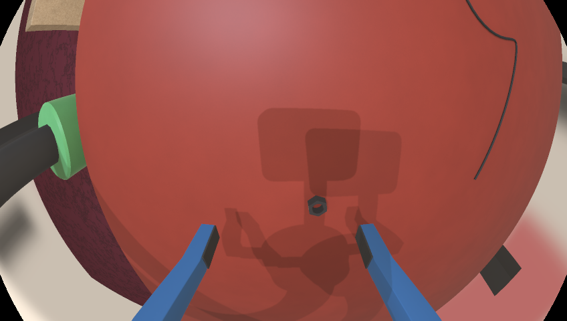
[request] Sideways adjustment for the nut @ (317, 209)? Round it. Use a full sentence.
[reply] Relative to the jaws, the side-to-side position of the nut @ (317, 209) is 2 cm right.
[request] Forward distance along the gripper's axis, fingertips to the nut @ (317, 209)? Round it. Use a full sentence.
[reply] For the fingertips to be even with the nut @ (317, 209), the arm must advance 3 cm.
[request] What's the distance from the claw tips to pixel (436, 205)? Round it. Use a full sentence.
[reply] The distance separating pixel (436, 205) from the fingertips is 16 cm.
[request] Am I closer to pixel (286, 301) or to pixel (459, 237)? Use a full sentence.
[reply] Out of pixel (286, 301) and pixel (459, 237), the TCP is closer to pixel (286, 301).
